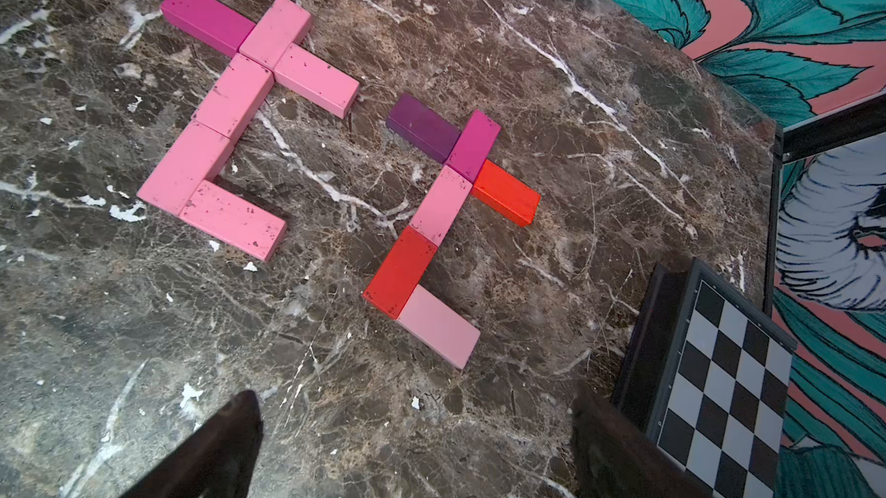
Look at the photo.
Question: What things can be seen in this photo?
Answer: There are coloured rectangular blocks on a marbled surface, a checkerboard panel, a leaf-patterned backdrop, a dark-framed picture with striped fur, and two dark blurry gripper tips.

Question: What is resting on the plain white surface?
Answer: The surface isn't plain white; it is dark brown with pale marble-like veins, and blocks are resting on it.

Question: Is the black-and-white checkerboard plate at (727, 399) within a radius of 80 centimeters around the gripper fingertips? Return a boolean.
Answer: True

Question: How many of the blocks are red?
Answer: Two of the blocks are red.

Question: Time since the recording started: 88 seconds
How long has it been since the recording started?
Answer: It has been 88 seconds since the recording started.

